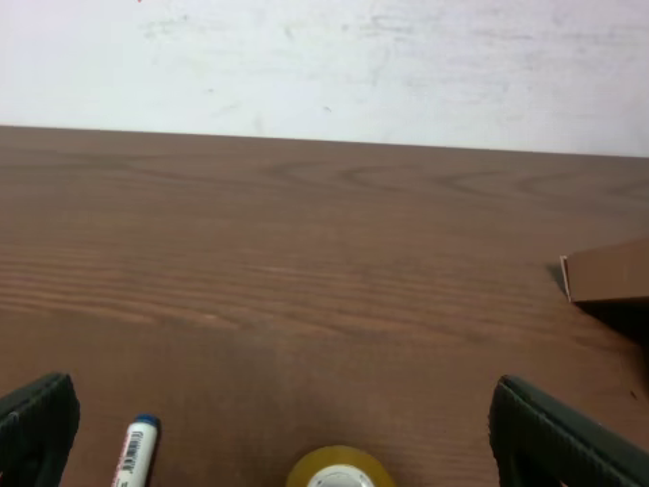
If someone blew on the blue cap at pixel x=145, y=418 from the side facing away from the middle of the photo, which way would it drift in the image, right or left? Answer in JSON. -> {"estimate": "right"}
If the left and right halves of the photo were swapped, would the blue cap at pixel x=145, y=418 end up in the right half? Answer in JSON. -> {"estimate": "yes"}
